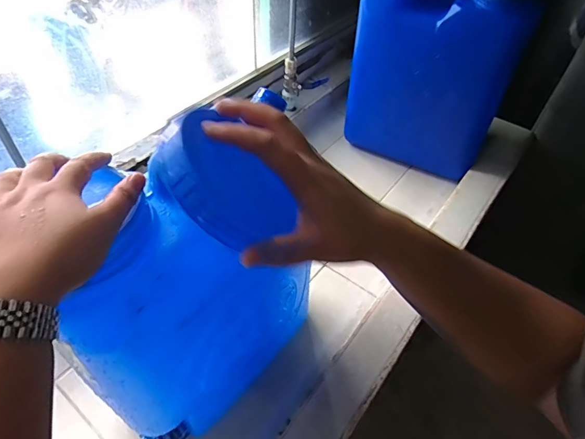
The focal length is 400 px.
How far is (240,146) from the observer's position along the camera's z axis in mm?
276

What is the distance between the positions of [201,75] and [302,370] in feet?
6.203

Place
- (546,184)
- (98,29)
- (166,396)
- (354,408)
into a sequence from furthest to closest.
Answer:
1. (98,29)
2. (546,184)
3. (354,408)
4. (166,396)

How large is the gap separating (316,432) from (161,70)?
2.170m

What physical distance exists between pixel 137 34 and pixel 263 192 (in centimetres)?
226.1

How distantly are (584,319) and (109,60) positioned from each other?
248.4cm

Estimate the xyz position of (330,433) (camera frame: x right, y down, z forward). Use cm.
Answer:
(5.1, 28.4, 54.4)

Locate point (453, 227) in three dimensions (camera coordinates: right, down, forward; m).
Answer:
(0.317, 0.015, 0.788)

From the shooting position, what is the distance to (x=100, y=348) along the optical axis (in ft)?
1.086

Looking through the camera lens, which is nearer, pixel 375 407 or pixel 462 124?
pixel 462 124

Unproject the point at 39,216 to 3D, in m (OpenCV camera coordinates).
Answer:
(-0.169, -0.002, 0.270)

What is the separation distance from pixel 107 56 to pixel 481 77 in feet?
6.890

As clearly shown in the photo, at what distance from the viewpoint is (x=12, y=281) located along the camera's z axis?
235 millimetres

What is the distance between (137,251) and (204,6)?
198.3 cm

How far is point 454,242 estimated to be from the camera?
2.574 ft

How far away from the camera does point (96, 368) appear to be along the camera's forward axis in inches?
13.49

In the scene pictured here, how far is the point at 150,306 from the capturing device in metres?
0.340

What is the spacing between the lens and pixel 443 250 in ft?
1.052

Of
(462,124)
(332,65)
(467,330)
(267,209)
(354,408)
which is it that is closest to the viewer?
(267,209)

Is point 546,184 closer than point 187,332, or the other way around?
point 187,332

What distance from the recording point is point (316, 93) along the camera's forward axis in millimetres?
1090

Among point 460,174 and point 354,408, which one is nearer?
point 354,408

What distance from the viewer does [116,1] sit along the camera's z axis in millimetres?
2406
